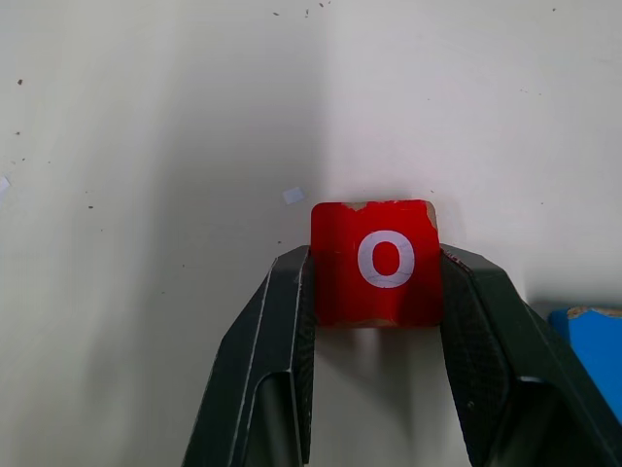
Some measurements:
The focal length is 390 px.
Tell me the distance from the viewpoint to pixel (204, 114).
~131mm.
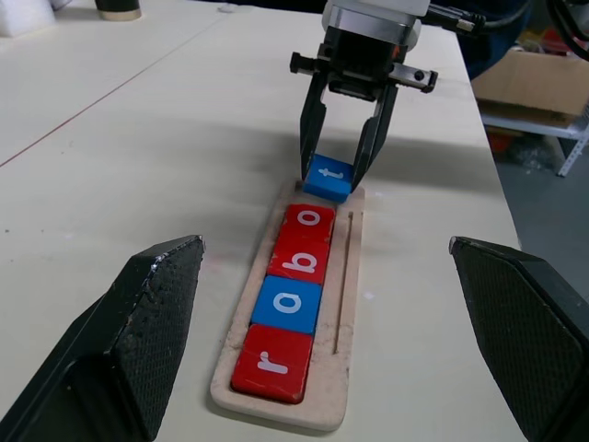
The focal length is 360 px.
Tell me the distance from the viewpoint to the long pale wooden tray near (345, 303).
~197mm.
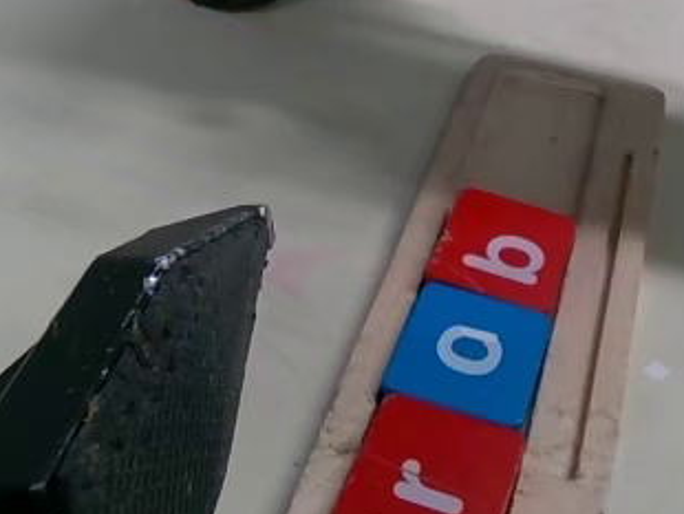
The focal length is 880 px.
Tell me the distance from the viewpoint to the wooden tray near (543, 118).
~255mm.
